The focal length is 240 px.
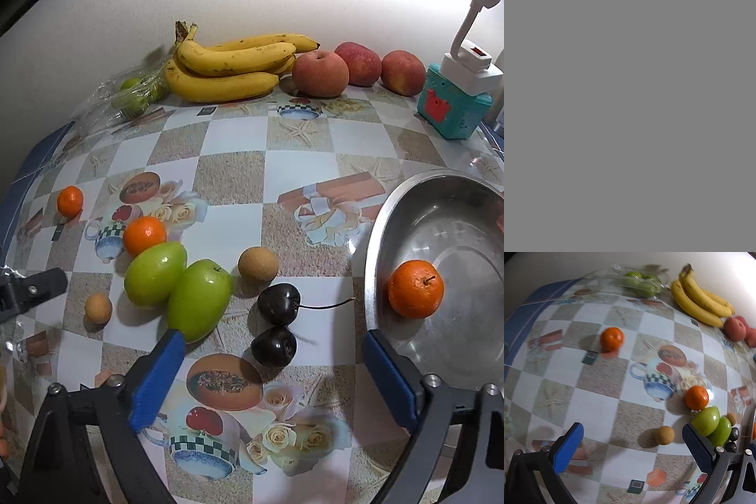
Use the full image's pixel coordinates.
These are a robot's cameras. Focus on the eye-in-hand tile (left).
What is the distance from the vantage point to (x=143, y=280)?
0.465 ft

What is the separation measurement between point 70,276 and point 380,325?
280 mm

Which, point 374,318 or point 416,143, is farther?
point 416,143

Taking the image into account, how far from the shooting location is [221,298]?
140 millimetres

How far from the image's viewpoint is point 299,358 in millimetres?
141

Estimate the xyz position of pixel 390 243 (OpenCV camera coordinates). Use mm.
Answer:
(93, -7, 141)

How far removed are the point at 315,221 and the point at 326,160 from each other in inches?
2.72

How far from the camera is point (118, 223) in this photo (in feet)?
0.69

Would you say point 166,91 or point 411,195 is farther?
point 166,91

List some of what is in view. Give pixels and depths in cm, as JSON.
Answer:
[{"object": "pan", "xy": [466, 186], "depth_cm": 14.3}]

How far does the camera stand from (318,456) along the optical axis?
0.357 ft

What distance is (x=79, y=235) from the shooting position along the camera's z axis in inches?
8.55

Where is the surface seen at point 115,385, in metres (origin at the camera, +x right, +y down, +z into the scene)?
(-0.049, 0.045, 0.063)

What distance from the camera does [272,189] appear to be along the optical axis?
195 millimetres

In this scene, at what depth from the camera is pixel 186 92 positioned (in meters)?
0.26

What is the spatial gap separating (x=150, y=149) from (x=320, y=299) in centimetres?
24.9

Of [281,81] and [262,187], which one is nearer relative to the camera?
[262,187]

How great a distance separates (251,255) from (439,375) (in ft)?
0.54
